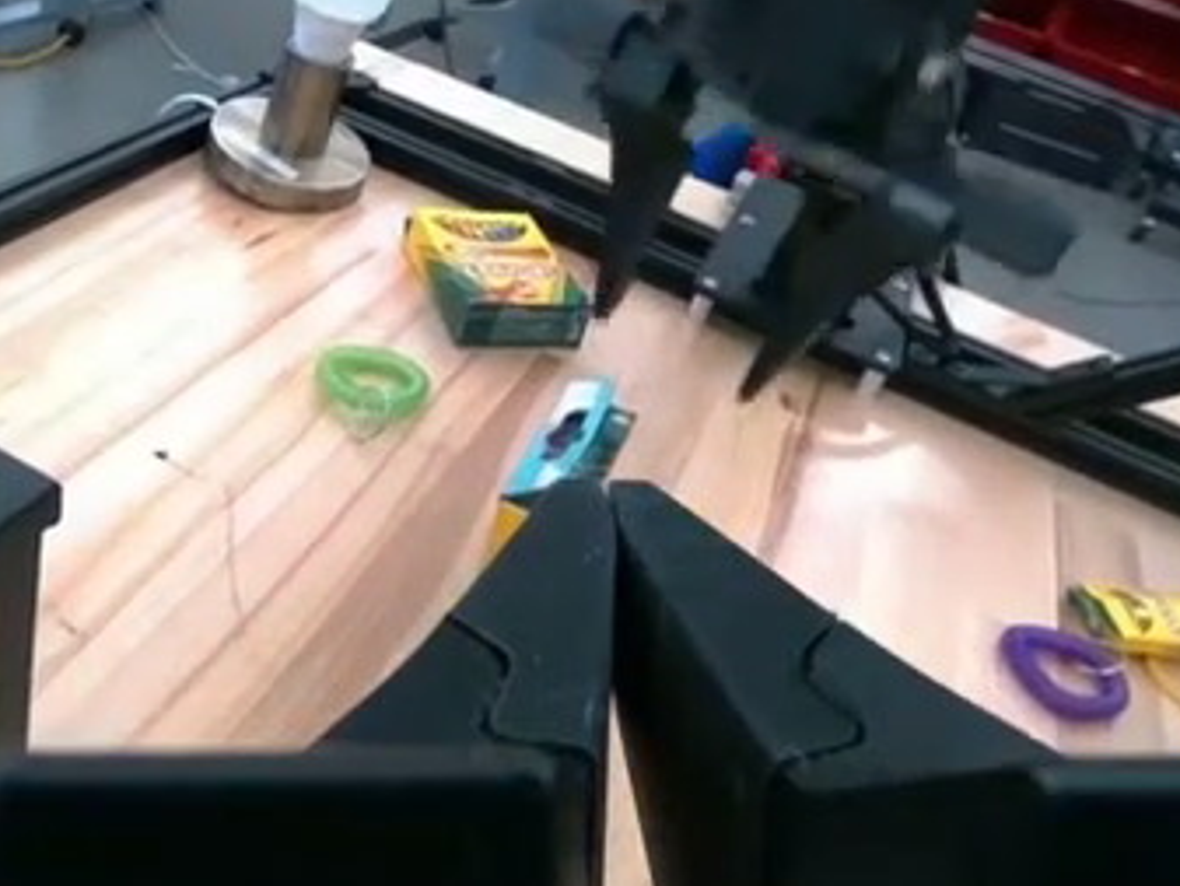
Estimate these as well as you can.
* **object width the standing box (cm):** 8.3
